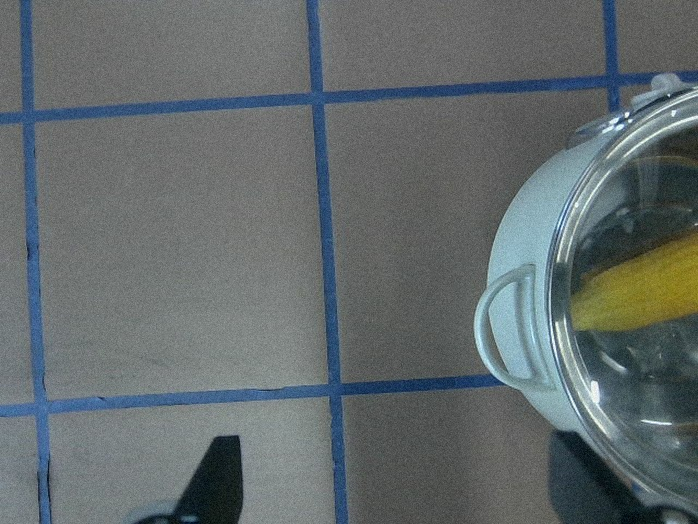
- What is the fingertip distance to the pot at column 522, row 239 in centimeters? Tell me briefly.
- Distance is 19.3 centimeters.
